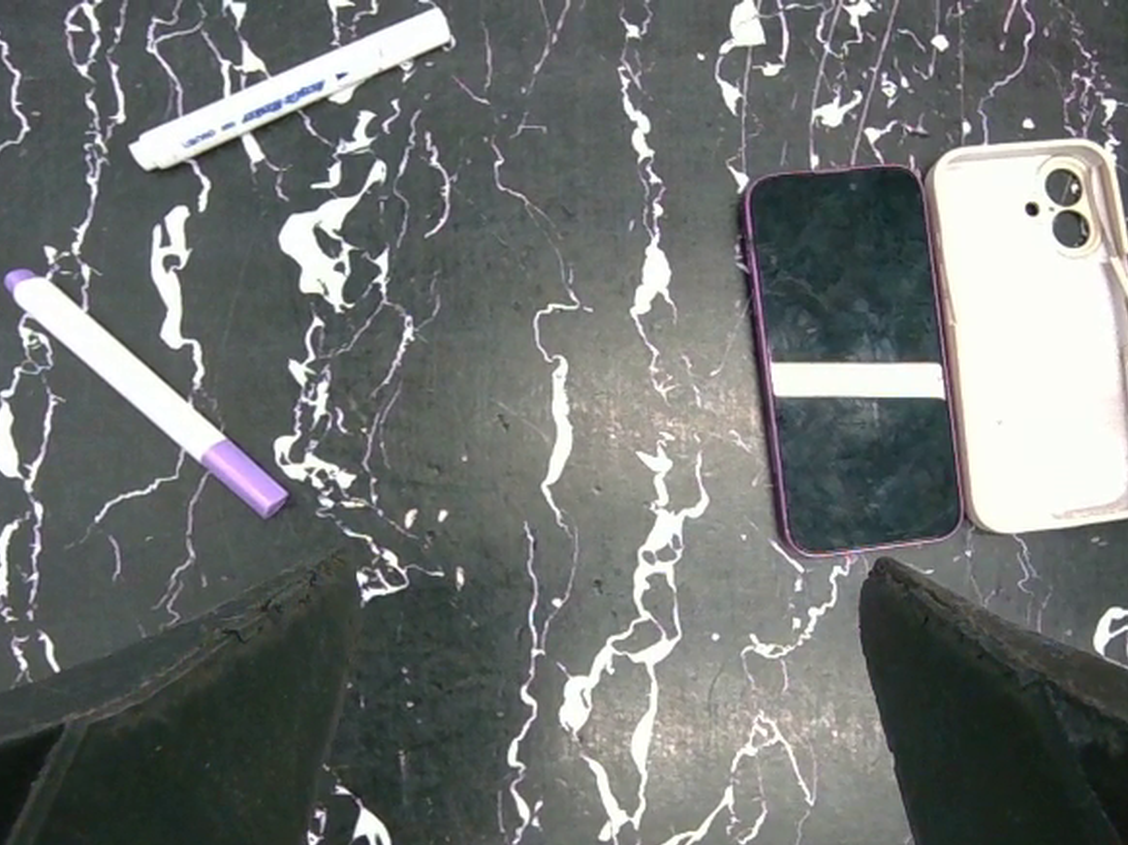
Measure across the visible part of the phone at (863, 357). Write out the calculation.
Actual size ≈ 7.1 cm
Edges: (761, 370), (940, 348)
Size in pixels = √((940 − 761)² + (370 − 348)²) = 180 px
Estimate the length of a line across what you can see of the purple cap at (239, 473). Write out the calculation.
Actual size ≈ 3.1 cm
Edges: (212, 448), (278, 508)
Size in pixels = √((278 − 212)² + (508 − 448)²) = 89 px
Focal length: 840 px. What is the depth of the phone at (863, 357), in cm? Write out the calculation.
Distance from the camera = focal length × actual size ÷ size in pixels = 840 × 7.1 ÷ 180 = 33.1 cm
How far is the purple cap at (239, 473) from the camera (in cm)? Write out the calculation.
Distance from the camera = focal length × actual size ÷ size in pixels = 840 × 3.1 ÷ 89 = 29.3 cm
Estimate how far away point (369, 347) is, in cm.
31.0
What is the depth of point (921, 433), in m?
0.32
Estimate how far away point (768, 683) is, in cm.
31.9
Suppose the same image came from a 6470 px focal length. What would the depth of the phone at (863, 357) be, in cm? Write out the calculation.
Distance from the camera = focal length × actual size ÷ size in pixels = 6470 × 7.1 ÷ 180 = 255.2 cm
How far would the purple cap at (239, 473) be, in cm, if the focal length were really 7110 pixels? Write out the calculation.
Distance from the camera = focal length × actual size ÷ size in pixels = 7110 × 3.1 ÷ 89 = 247.7 cm
